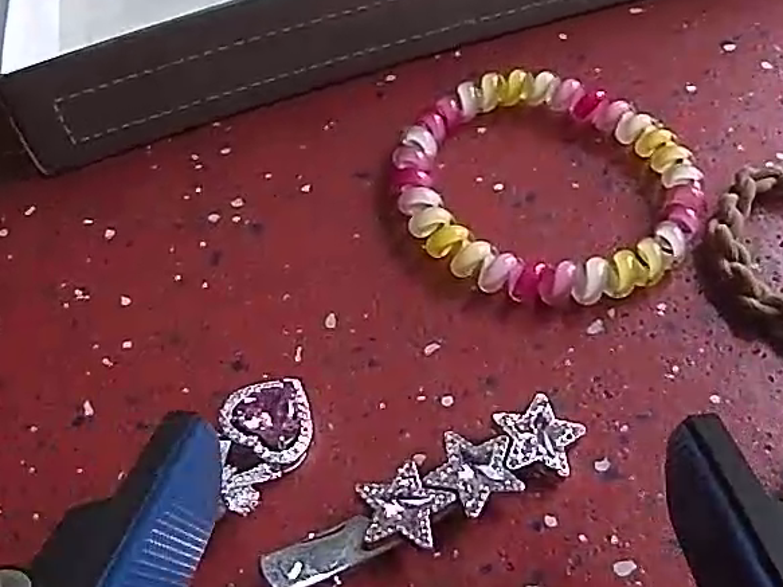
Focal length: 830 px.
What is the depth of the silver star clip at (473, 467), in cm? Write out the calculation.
Real size ≈ 1.4 cm
Edge pixels: (434, 488), (506, 450)
Size in the image = √((506 − 434)² + (488 − 450)²) = 81 px
Distance from the camera = focal length × real size / size in the image = 830 × 1.4 / 81 = 14.3 cm
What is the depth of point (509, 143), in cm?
20.0
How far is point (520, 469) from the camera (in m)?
0.143
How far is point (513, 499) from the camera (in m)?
0.144
